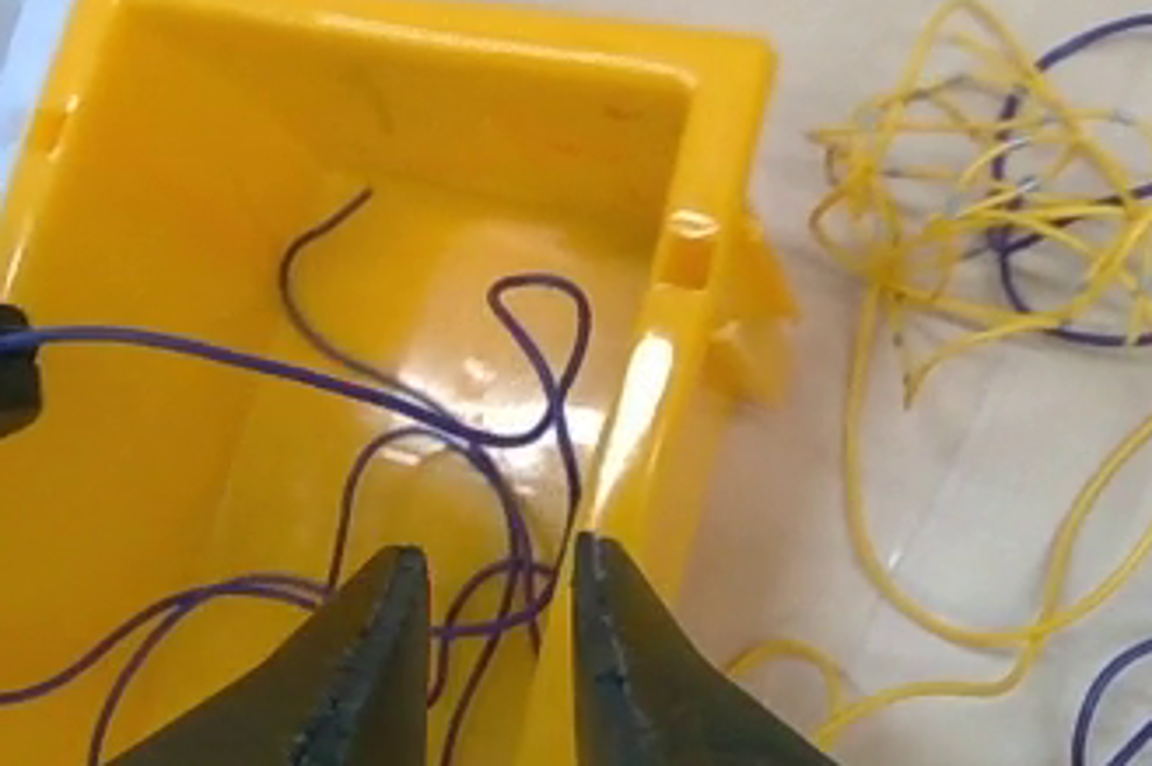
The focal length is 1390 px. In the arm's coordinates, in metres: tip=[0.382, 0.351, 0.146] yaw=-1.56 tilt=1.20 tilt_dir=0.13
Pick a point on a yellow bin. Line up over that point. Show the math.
Yellow bin: pixel (225, 106)
Spot straight below the gripper: (709, 683)
Offset right in the image ≈ -0.075 m
Offset up in the image ≈ 0.104 m
Image right, in the arm's axes = (cos(yaw), sin(yaw)) = (cos(-1.56), sin(-1.56)) = (0.011, -1.000)
Image up, in the arm's axes = (-sin(yaw), cos(yaw)) = (1.000, 0.011)
Move = offset right × image right + offset up × image up = -0.075 × (0.011, -1.000) + 0.104 × (1.000, 0.011) = (0.103, 0.076) m
Goal = tip + move = (0.382, 0.351) + (0.103, 0.076) = (0.485, 0.427) m
Length of the move = √(0.103² + 0.076²) = 0.128 m
Lined up before moving (within 0.02 m)? 0.128 ≥ 0.02, so no
